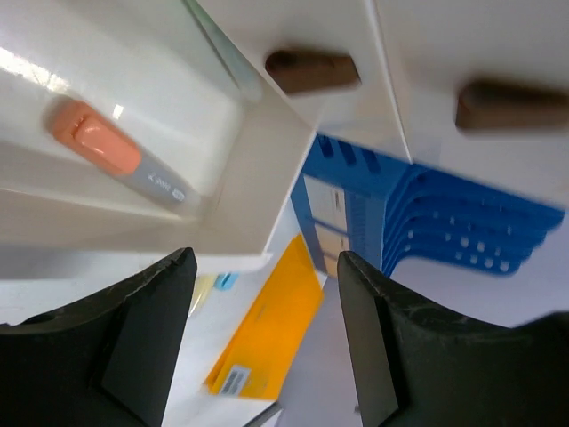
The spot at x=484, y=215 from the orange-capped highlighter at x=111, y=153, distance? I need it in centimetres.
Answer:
47.0 cm
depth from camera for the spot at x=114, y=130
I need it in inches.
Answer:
7.4 in
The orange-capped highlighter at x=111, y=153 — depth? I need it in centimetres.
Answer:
18.7 cm
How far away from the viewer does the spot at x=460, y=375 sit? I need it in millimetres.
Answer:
53 mm
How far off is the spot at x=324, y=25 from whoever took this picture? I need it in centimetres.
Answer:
12.8 cm
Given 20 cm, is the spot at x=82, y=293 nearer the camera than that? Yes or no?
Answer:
no
